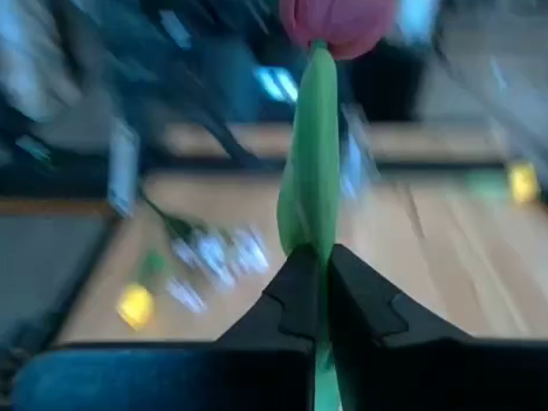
Q: Could you estimate how far the surface at (20, 139) is from the camera? Measure in cm. Digits only.
A: 73.2
Q: Where along the depth axis is the surface at (484, 57), counting from the camera? Measure in cm. Digits only.
A: 389.1
Q: please estimate depth for the surface at (417, 261)
Measure in cm. Digits only.
A: 55.2
Q: Is the camera more than 50 centimeters away from the surface at (212, 214)? Yes or no?
A: yes
Q: Tell me if the surface at (225, 139) is beyond 100 centimeters from the camera. Yes or no?
A: no
Q: So how far away from us is the surface at (157, 180) in this picture? Measure in cm. Digits only.
A: 73.9
Q: What is the distance between the camera and the surface at (207, 193)? Measure in cm. Digits only.
A: 70.3
